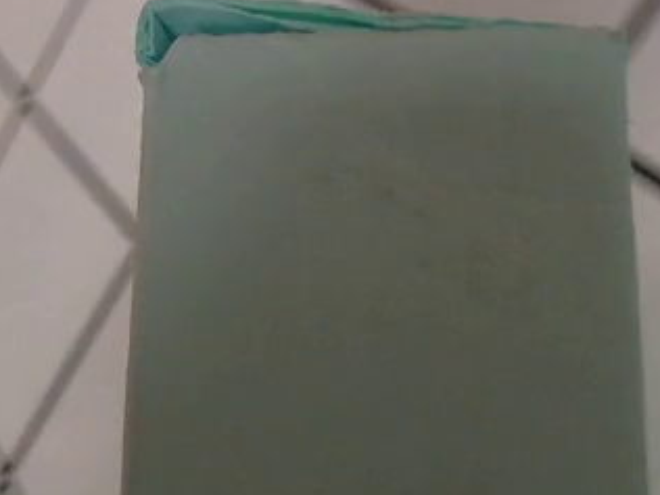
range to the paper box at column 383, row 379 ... 6.3 cm
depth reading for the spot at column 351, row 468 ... 6.1 cm
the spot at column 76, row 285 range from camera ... 28.1 cm
